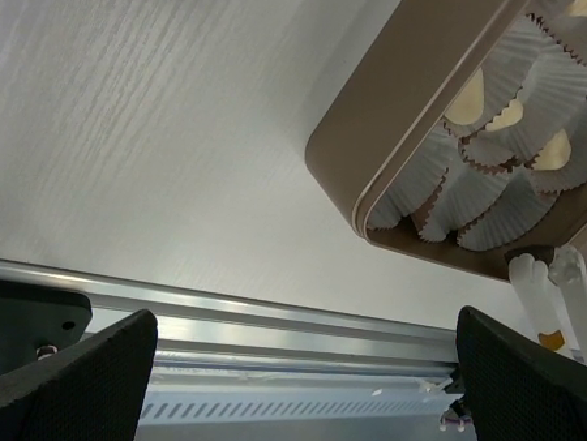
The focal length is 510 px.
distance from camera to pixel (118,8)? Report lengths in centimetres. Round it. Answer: 19
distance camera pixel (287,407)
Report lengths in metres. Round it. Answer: 0.44
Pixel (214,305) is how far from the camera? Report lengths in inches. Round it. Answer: 12
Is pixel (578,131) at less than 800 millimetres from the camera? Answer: yes
